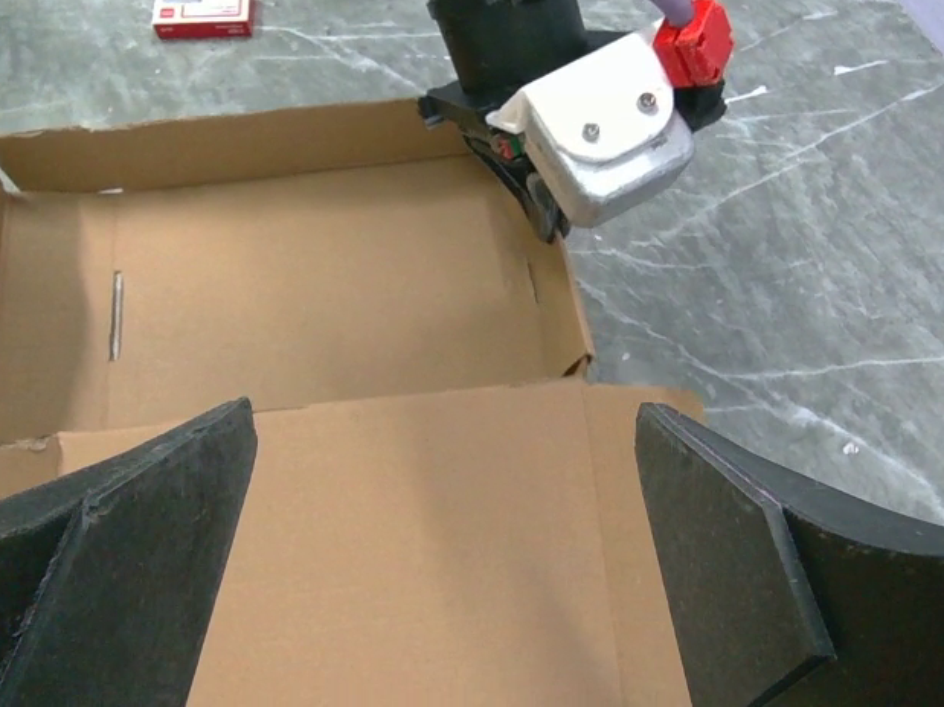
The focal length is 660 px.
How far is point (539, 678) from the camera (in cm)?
29.3
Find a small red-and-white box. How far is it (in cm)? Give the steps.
Position in the image: (200, 12)
Edges: (153, 12), (253, 12)
Size in pixels = 253 - 153 = 100 px
Real size ≈ 7.3 cm
Distance from the camera = focal length · real size / size in pixels = 660 · 7.3 / 100 = 48.2 cm
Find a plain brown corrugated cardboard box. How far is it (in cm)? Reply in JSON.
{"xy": [343, 284], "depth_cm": 41.2}
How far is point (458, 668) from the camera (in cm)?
29.3
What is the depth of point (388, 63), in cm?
48.8
